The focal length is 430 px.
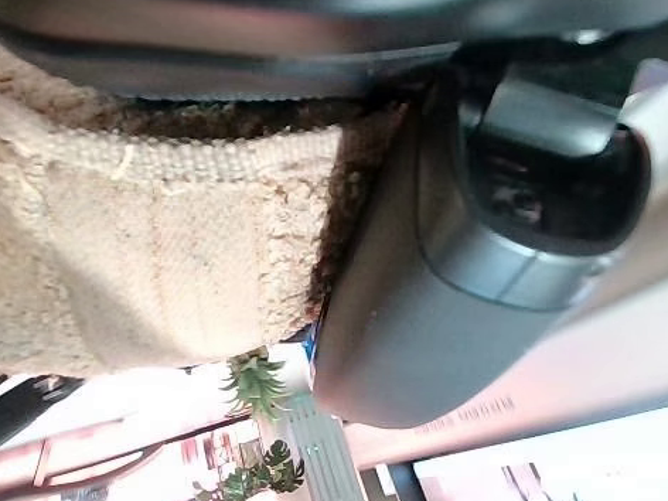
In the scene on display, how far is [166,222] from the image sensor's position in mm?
66

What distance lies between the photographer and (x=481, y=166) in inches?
2.17

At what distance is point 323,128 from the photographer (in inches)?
2.54

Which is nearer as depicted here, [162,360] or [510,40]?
[510,40]

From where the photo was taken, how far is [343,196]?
2.64 inches

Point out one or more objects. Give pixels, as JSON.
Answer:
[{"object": "fabric", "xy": [84, 232]}]

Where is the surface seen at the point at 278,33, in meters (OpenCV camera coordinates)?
(-0.006, -0.025, 0.049)

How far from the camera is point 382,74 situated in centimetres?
5.7

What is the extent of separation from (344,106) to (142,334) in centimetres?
5.7

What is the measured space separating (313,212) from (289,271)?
0.040ft

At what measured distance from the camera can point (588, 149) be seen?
57mm

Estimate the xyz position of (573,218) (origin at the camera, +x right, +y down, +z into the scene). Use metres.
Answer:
(0.029, -0.004, 0.054)

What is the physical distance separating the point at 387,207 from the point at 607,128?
0.03 m

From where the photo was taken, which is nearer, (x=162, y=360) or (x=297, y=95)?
(x=297, y=95)

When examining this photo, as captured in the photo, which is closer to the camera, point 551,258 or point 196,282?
point 551,258

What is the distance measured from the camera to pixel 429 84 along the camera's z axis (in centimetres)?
5.9

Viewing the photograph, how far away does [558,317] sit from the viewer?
2.42 inches
